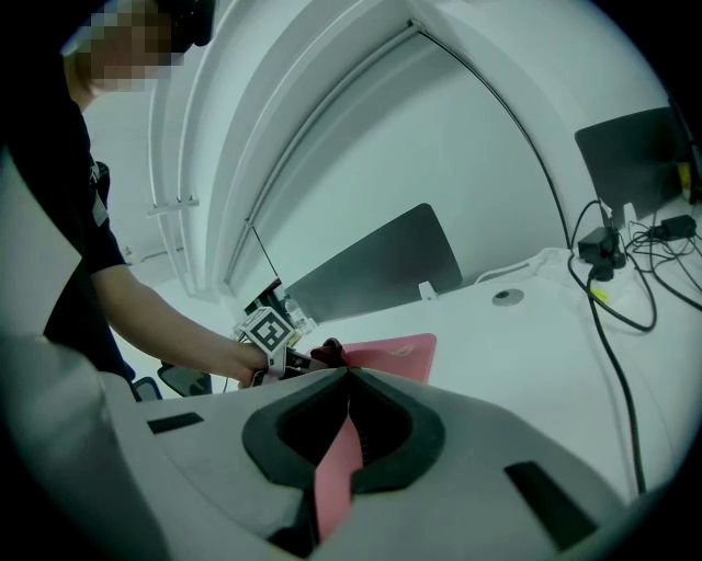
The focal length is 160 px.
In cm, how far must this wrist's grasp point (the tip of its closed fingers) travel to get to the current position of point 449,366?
20.7

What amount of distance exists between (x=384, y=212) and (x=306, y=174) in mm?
535

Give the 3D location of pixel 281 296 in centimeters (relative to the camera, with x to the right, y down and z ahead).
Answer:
(-90.1, 17.3, 209.6)

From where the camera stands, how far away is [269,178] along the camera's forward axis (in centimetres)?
101.0

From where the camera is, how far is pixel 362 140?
611 millimetres

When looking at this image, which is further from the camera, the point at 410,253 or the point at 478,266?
the point at 478,266

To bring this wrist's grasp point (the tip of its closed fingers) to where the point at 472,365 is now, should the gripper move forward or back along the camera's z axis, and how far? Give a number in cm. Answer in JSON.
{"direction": "forward", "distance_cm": 8.4}

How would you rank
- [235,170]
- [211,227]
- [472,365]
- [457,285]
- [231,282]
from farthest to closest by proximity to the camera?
[231,282]
[211,227]
[235,170]
[457,285]
[472,365]

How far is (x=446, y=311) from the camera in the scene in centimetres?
35.5

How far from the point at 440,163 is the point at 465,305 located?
1.738 ft

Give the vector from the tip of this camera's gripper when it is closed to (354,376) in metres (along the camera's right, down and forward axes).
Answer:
(0.010, 0.005, -0.012)

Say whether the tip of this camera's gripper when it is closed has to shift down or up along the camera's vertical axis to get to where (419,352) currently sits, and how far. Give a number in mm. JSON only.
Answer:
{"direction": "down", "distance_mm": 75}

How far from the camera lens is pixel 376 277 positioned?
53.2 centimetres

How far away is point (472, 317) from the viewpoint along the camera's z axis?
0.931 ft

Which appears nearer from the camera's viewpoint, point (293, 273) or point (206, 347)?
point (206, 347)

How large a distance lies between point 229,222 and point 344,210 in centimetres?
119.8

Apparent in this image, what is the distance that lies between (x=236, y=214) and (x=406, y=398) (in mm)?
1680

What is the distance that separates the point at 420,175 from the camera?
55.4 centimetres

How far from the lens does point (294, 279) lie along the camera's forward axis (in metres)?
1.300

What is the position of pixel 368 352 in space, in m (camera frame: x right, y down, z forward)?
(0.044, 0.164, 0.376)

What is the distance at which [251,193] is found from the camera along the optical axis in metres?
1.091

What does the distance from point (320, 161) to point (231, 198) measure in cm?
83.3

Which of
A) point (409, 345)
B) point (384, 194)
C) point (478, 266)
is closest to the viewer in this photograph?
point (409, 345)

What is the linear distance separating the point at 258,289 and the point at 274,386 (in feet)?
6.693

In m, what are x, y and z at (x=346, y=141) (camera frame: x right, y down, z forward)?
(-0.016, -0.677, 0.650)

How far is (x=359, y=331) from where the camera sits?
1.694 ft

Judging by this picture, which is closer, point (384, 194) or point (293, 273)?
point (384, 194)
